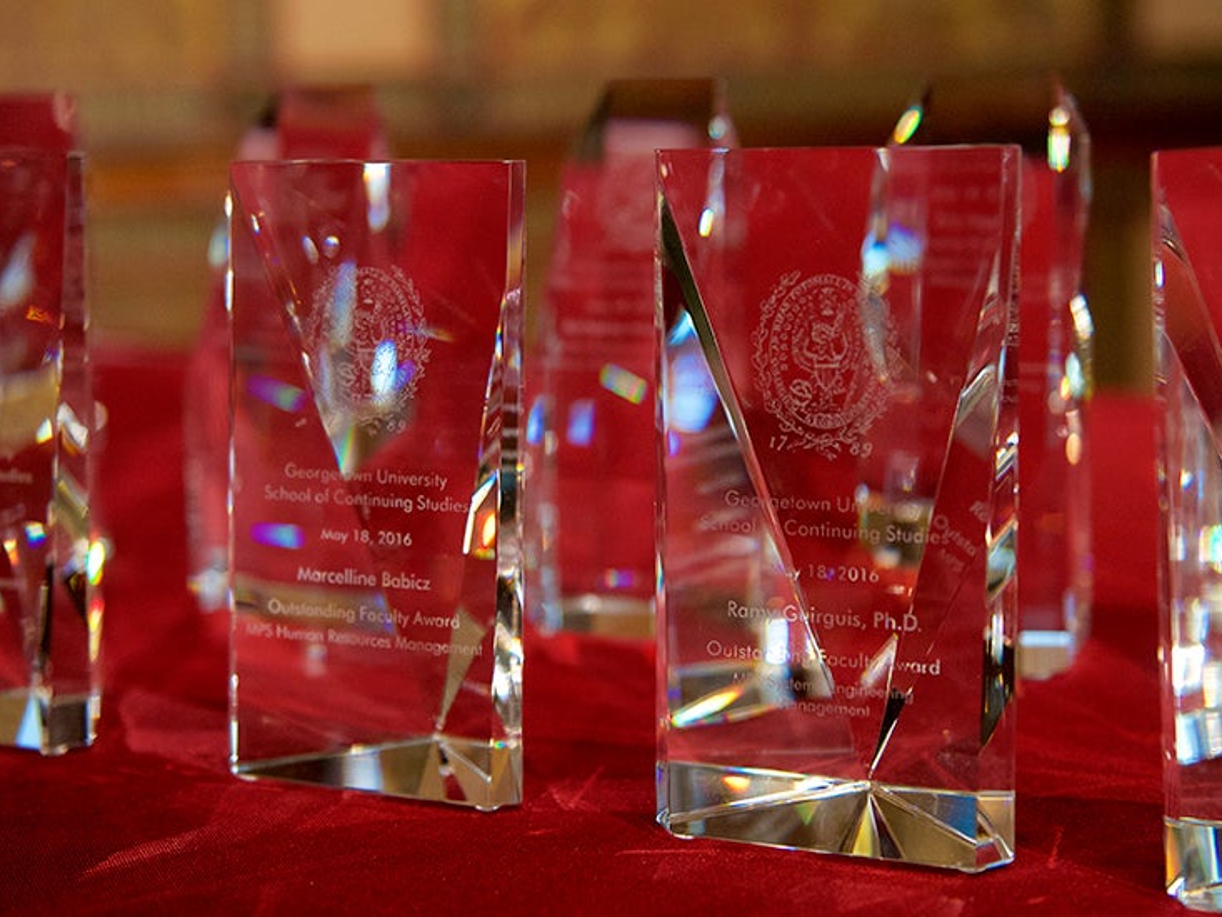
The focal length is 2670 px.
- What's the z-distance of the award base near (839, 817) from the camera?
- 0.592 m
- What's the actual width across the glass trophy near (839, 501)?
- 0.077 m
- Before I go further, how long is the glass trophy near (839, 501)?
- 0.154 m
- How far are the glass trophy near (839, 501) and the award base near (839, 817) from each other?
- 0.070 m
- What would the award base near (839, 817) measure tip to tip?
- 0.078 m
